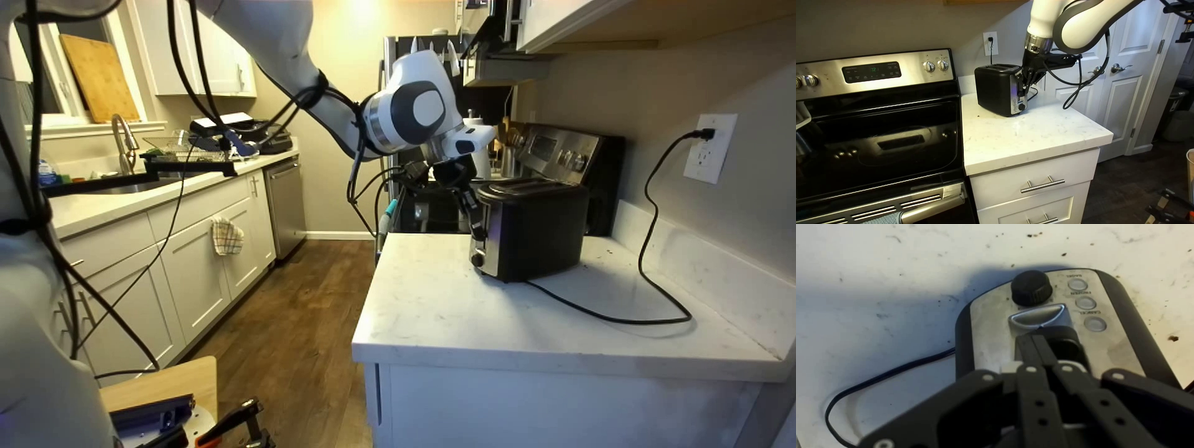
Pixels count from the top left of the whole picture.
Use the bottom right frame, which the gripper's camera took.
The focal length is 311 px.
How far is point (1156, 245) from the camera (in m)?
0.244
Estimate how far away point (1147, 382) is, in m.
0.116
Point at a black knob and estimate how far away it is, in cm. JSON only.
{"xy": [1032, 288], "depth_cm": 21.1}
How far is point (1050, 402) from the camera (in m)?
0.097
